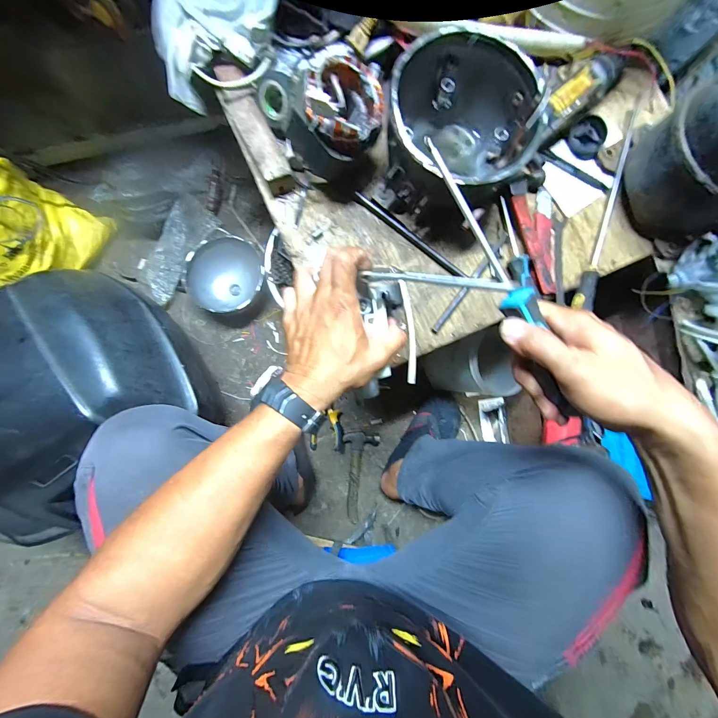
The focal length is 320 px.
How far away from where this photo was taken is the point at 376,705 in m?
0.201

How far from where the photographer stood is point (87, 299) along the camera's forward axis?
50.0cm

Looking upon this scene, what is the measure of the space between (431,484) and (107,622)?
0.438 m

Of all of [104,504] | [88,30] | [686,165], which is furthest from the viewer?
[88,30]

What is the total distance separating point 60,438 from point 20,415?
0.058 metres

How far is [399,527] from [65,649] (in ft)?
2.191

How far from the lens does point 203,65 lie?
442 millimetres

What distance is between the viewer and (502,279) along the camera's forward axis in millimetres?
268

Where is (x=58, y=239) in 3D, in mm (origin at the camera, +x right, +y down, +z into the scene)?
(-631, -251, 670)

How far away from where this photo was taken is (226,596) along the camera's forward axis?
1.232 ft

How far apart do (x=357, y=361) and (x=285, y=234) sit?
0.273 m

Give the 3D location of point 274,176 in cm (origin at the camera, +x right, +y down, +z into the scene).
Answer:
(-11.6, -25.2, 44.1)

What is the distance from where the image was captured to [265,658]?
0.240 m

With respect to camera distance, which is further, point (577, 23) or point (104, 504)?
point (577, 23)

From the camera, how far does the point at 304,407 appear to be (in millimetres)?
285

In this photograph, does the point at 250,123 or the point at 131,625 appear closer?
the point at 131,625

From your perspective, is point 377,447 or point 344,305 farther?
point 377,447

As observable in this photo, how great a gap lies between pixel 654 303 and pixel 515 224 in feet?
1.128

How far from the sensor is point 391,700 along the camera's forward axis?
0.203 metres

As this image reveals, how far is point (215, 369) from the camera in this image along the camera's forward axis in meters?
0.771

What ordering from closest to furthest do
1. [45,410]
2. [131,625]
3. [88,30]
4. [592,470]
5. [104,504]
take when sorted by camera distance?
[131,625]
[104,504]
[592,470]
[45,410]
[88,30]

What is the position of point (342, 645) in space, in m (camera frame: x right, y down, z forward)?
(-0.012, 0.199, 0.222)

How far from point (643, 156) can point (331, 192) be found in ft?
1.428
